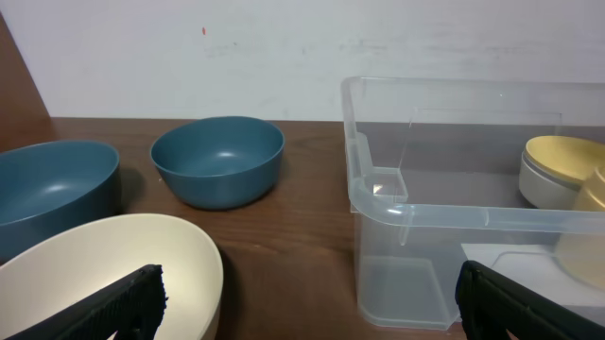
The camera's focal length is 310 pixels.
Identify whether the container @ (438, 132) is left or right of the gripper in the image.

right

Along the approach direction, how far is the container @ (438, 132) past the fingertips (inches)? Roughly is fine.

~13 inches

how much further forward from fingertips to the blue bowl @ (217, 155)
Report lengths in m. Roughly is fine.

~0.36 metres

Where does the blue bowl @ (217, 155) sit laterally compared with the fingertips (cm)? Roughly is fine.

13 centimetres left

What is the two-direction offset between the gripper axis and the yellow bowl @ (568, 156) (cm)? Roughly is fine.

30 centimetres right, then 7 centimetres down

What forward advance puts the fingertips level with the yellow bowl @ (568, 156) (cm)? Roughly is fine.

~25 centimetres

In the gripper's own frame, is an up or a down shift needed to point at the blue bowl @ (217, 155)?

down

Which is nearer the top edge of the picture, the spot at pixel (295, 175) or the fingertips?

the spot at pixel (295, 175)

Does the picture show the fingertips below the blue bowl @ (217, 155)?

yes

